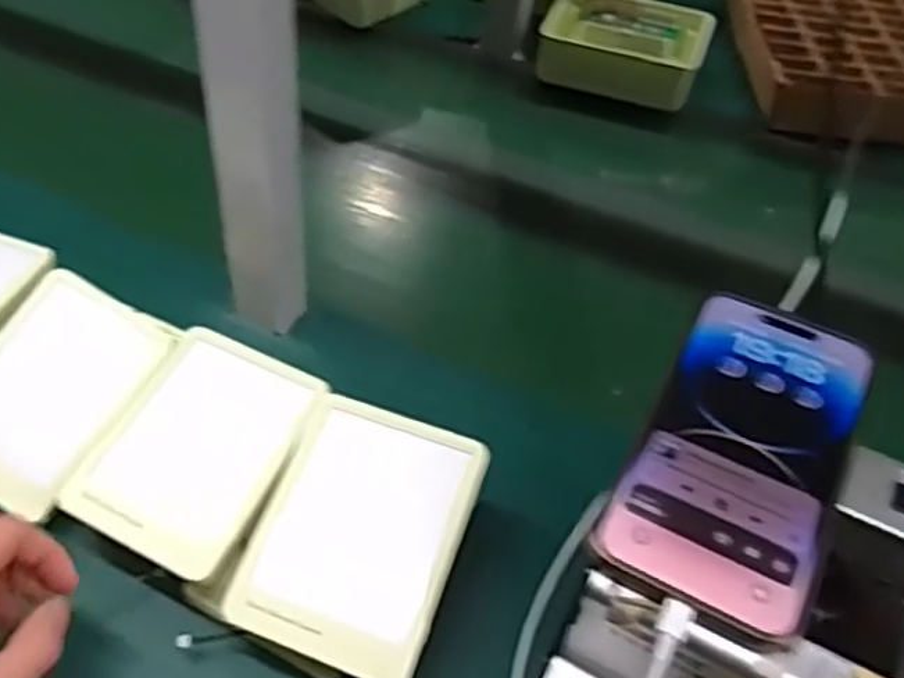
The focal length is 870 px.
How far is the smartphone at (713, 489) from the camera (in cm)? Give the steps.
Opposite edges: (827, 329), (695, 608)
Actual span parallel to the image plane ≈ 12.8 cm
Span in the image = √((827 - 695)² + (608 - 329)²) = 309 px
Depth = focal length × actual span / span in the image = 870 × 12.8 / 309 = 36.0 cm
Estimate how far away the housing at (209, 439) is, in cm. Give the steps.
Opposite edges: (247, 346), (128, 549)
Actual span parallel to the image plane ≈ 13.4 cm
Span in the image = √((247 - 128)² + (549 - 346)²) = 235 px
Depth = focal length × actual span / span in the image = 870 × 13.4 / 235 = 49.6 cm
